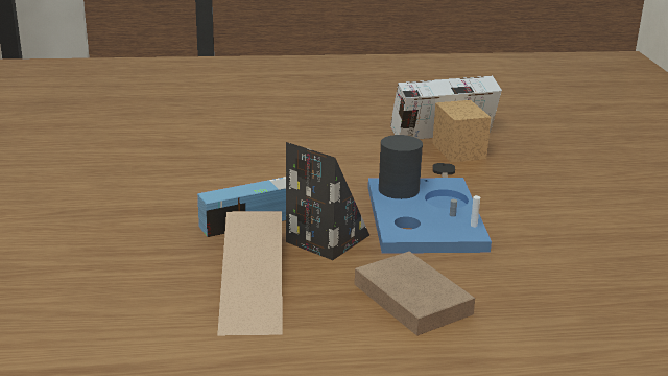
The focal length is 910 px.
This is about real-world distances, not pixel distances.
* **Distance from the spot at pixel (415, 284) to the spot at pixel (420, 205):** 7.0 inches
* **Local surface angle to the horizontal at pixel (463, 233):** 0°
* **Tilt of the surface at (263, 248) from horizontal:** 11°
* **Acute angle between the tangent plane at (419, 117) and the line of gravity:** 16°
